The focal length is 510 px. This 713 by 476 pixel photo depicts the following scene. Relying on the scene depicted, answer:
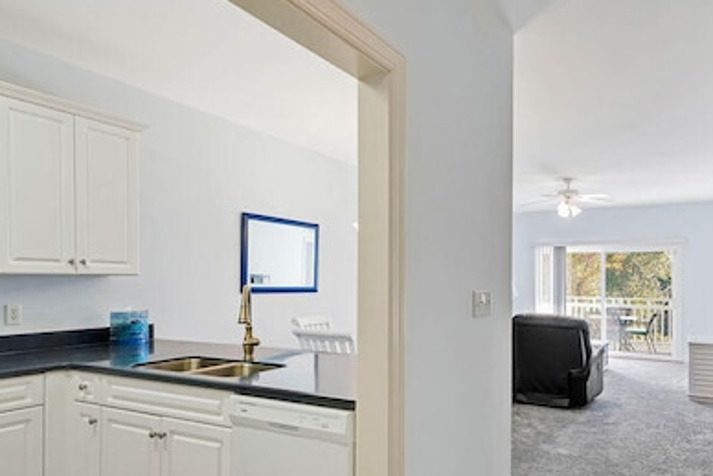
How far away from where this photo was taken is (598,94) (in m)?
3.43

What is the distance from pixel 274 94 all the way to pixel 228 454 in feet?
8.60

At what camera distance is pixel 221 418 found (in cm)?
216

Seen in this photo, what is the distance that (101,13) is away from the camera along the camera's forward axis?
2.91 metres

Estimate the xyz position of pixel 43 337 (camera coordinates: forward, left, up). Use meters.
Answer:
(3.28, 1.80, -0.61)

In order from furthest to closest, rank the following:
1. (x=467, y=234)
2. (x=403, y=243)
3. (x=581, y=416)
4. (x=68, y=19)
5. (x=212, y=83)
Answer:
(x=581, y=416) → (x=212, y=83) → (x=68, y=19) → (x=467, y=234) → (x=403, y=243)

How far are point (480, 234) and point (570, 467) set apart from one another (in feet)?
6.75

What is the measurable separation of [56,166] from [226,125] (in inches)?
64.3

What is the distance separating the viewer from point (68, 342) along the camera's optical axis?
11.1ft

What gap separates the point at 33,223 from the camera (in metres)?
3.08

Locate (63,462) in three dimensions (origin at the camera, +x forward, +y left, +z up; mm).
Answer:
(2763, 1461, -1154)

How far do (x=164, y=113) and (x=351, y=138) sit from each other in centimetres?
162

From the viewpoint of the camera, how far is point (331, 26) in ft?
4.94

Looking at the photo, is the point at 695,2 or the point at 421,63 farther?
the point at 695,2

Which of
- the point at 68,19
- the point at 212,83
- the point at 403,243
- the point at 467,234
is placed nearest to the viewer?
the point at 403,243

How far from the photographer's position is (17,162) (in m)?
3.03

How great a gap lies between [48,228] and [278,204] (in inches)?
86.5

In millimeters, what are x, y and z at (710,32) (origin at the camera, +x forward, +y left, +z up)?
(2536, -1859, 1079)

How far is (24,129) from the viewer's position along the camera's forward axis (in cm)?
307

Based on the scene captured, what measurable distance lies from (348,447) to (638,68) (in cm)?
279

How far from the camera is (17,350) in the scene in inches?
125

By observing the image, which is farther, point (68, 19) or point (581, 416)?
point (581, 416)
